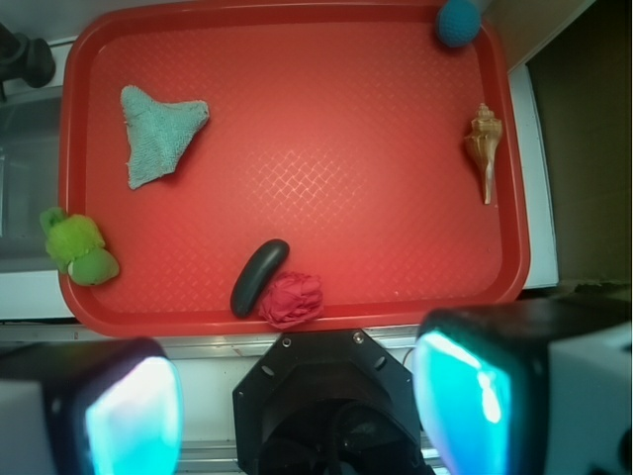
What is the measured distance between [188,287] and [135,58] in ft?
0.77

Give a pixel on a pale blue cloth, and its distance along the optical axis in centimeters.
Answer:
(156, 134), 28.7 centimeters

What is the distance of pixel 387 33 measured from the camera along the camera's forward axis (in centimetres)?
31.5

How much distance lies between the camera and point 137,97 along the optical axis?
0.29m

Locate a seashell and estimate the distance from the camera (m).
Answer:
(486,146), 0.281 m

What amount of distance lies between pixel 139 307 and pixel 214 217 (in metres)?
0.11

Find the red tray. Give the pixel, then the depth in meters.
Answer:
[297,130], 0.307 meters

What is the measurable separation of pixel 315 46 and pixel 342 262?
8.39 inches

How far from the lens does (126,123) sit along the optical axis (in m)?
0.30

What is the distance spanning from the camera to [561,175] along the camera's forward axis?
0.29m

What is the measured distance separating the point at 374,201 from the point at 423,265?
7.5 cm

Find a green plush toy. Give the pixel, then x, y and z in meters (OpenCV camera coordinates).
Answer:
[79, 248], at (-0.187, 0.006, 0.267)

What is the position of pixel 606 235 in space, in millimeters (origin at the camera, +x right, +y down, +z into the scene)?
(257, -6, 250)

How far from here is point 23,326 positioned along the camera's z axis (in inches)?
11.77

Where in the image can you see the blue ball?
[458, 22]

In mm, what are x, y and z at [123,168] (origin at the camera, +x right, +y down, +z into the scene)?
(-169, -70, 304)

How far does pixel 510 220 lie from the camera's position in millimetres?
292

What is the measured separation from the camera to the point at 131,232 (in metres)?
0.30

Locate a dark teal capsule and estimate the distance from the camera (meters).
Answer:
(256, 277), 0.273 meters

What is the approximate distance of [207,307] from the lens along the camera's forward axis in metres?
0.30
